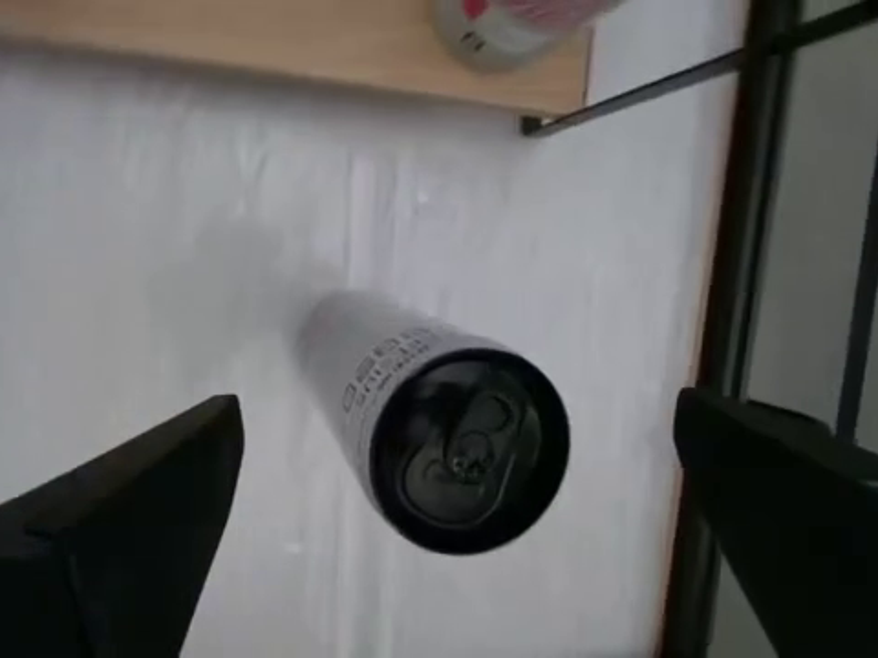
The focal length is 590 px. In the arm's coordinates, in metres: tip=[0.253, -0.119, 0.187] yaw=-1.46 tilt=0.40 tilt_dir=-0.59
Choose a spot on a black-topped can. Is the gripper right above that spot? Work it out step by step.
Black-topped can: pixel (445, 410)
Going straight down, the gripper lands at: (401, 398)
Offset right in the picture: about 0.011 m
Offset up in the picture: about -0.003 m
Picture right, in the arm's axes = (cos(yaw), sin(yaw)) = (cos(-1.46), sin(-1.46)) = (0.111, -0.994)
Picture up, in the arm's axes = (-sin(yaw), cos(yaw)) = (0.994, 0.111)
Move = offset right * picture right + offset up * picture up = 0.011 * (0.111, -0.994) + (-0.003) * (0.994, 0.111) = (-0.002, -0.011) m
New position = tip + move = (0.253, -0.119) + (-0.002, -0.011) = (0.251, -0.130) m
Distance to move = sqrt((-0.002)^2 + (-0.011)^2) = 0.011 m
Lined up (within 0.02 m)? 0.011 < 0.02, so yes
